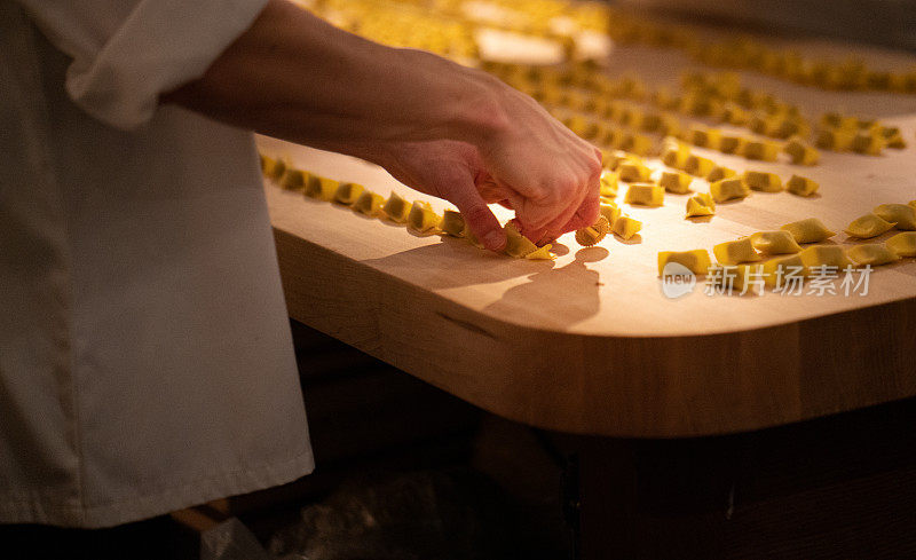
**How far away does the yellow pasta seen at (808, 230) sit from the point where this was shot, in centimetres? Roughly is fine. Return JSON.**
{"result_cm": 98}

